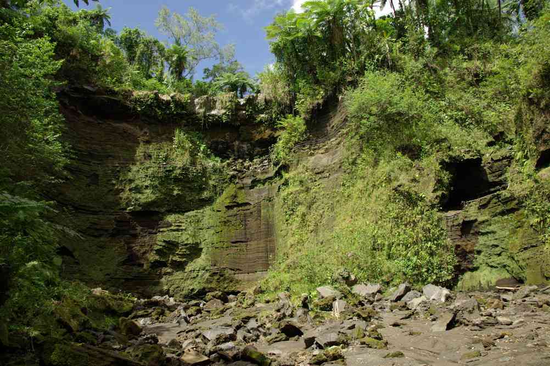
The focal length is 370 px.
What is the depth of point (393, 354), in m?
5.344
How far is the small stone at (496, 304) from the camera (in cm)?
736.7
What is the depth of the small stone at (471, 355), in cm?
494.9
